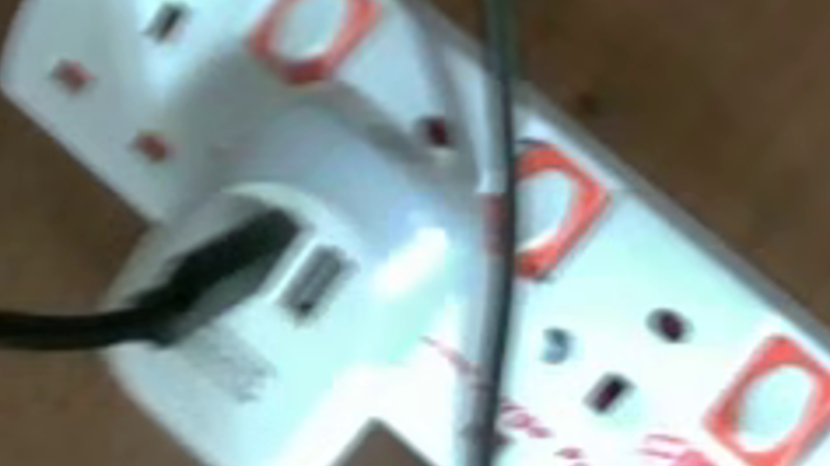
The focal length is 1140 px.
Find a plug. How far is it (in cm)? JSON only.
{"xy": [330, 197], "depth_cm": 18.1}
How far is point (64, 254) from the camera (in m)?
0.268
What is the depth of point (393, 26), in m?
0.210
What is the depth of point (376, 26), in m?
0.210
